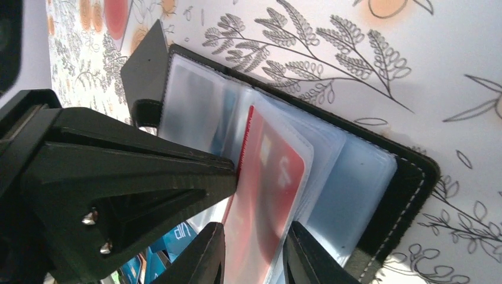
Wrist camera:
**Where should a robot be, left or right of the card holder at (414, 180), to push it away from the side edge of the picture it's nearest?**
right

**If you covered the right half of this photo with your hand, would most of the card holder at (414, 180) still be visible?**
no

